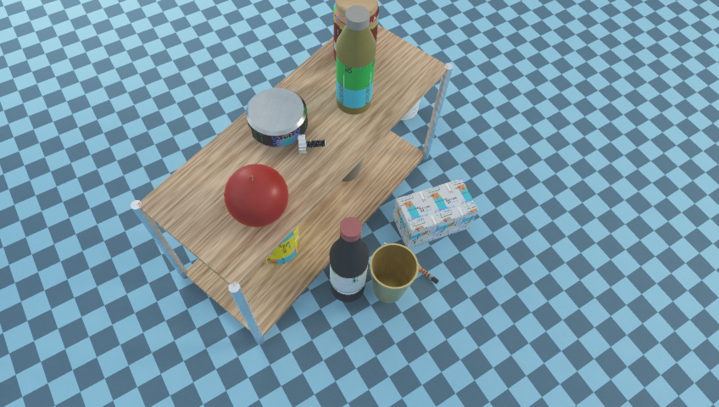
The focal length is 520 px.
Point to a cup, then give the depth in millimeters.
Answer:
[392,271], 910 millimeters

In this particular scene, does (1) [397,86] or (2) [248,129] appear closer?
(2) [248,129]

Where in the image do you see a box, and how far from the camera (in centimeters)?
(434, 213), 90.4 centimeters

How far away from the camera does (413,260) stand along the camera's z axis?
836mm

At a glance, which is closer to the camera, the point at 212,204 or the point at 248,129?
the point at 212,204

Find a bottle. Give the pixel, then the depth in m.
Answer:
(355, 62), 0.678 m

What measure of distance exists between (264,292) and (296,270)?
2.57 inches

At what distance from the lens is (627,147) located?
42.50 inches

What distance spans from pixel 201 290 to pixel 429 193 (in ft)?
1.406

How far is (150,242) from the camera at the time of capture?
3.068 feet

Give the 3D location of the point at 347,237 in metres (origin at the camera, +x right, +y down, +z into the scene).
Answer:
(-0.017, 0.046, 0.707)

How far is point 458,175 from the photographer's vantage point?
1031 mm

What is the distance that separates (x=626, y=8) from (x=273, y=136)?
1036 millimetres

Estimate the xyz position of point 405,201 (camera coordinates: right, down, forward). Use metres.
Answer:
(0.081, -0.004, 0.913)

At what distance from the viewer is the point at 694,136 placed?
1.100 m

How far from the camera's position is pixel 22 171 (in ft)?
3.265

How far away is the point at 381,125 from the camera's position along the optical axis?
0.765m

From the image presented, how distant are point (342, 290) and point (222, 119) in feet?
1.516

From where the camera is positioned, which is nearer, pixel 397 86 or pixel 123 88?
pixel 397 86

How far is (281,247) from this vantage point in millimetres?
850
